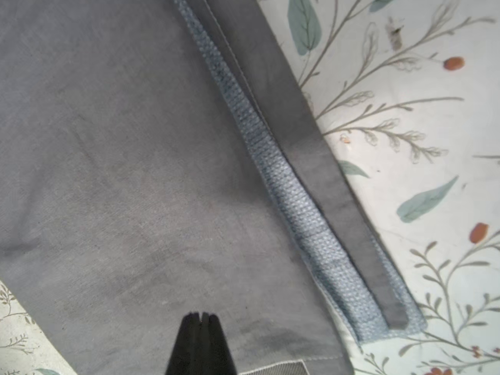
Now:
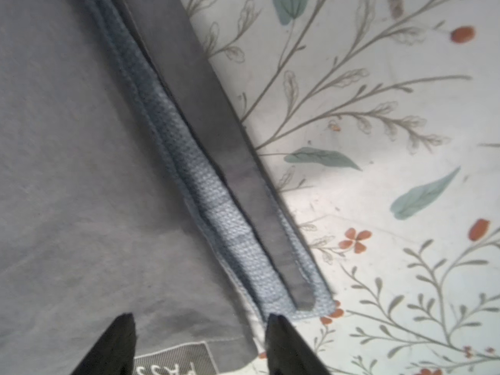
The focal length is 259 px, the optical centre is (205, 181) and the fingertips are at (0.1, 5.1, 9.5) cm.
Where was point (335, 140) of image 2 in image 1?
[345, 151]
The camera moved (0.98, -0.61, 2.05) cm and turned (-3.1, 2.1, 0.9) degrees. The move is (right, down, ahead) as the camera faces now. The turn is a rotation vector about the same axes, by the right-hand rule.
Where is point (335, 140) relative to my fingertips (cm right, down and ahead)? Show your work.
In image 1: (345, 151)
Lens distortion: small
Without the rotation = (345, 151) rotated by (3.1, -2.1, -0.9) degrees = (333, 135)
Parallax in y = 135 - 140 = -5 px, too small to triangulate
Depth: about 11.9 cm
Right of the camera = (x - centre x) * depth / focal length = (335 - 205) * 11.9 / 259 = 6.0 cm
Down from the camera = (y - centre y) * depth / focal length = (140 - 181) * 11.9 / 259 = -1.9 cm
From the fingertips = (right, down, depth) - fingertips = (6.0, -1.9, 11.9) - (0.1, 5.1, 9.5) = (5.9, -7.0, 2.4) cm
Between the fingers? no
